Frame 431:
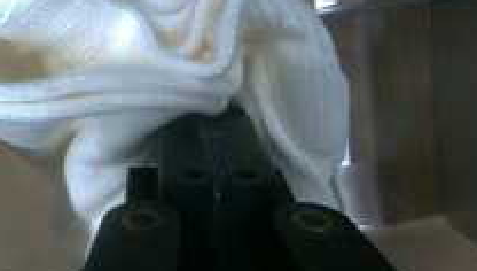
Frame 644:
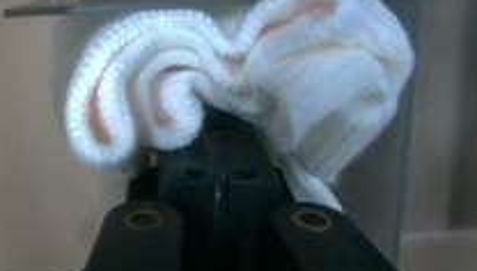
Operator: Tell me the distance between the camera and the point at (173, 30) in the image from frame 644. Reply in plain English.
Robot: Seen from the camera, the point at (173, 30) in the image from frame 644 lies at a depth of 9.3 cm.
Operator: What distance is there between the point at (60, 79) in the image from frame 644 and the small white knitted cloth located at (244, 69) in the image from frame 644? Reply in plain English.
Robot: The distance separating the point at (60, 79) in the image from frame 644 and the small white knitted cloth located at (244, 69) in the image from frame 644 is roughly 4.3 cm.
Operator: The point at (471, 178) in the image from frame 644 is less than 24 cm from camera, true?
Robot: yes
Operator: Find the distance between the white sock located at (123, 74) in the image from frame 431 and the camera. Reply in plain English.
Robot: The distance from the camera to the white sock located at (123, 74) in the image from frame 431 comes out to 9.5 cm.
